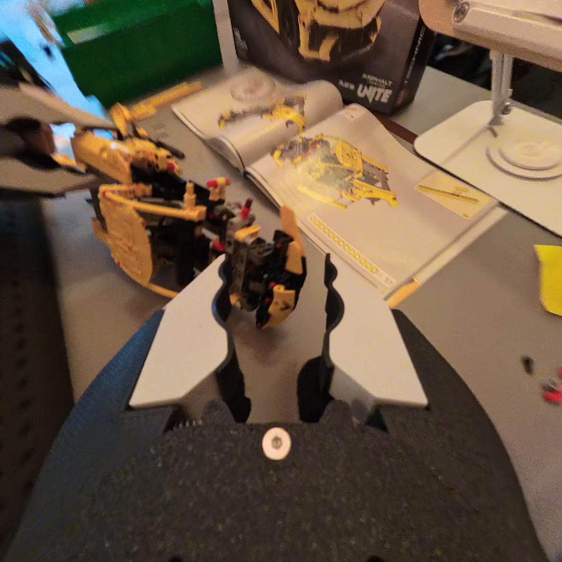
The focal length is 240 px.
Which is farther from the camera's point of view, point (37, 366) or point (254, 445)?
point (37, 366)

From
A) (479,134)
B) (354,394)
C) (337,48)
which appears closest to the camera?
(354,394)

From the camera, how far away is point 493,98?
0.292 m

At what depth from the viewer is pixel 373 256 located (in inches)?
10.16

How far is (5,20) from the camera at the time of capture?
864mm

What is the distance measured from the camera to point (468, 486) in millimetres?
47

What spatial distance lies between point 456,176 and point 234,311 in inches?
12.49

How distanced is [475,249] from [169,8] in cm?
61.2

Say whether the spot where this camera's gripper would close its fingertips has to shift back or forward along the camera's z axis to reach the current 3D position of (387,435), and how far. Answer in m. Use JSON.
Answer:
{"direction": "back", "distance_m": 0.102}

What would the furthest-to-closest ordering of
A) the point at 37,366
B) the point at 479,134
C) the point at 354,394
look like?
the point at 479,134
the point at 37,366
the point at 354,394

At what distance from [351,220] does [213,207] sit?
17.0cm

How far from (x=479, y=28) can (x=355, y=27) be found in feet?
0.638

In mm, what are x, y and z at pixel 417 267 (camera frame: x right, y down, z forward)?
(142, -14, 246)

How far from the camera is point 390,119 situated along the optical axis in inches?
14.41

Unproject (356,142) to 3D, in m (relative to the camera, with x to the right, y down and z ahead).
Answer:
(0.102, -0.189, 0.320)

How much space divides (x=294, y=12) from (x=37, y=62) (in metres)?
0.756

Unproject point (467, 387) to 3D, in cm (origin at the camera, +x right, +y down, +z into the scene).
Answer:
(5.1, 2.9, 6.4)

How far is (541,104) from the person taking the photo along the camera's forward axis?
1344 mm

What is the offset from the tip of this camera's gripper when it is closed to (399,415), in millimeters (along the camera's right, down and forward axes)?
(30, 48, -94)

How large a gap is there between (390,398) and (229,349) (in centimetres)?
4.8

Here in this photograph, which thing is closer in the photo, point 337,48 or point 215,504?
point 215,504

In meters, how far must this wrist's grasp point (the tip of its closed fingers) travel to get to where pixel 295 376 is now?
0.118

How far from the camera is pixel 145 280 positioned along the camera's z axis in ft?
0.651

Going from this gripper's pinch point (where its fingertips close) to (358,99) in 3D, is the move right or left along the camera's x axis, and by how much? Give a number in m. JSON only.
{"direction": "right", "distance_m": 0.126}

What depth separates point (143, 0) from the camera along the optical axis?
0.516 metres

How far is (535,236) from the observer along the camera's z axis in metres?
0.247
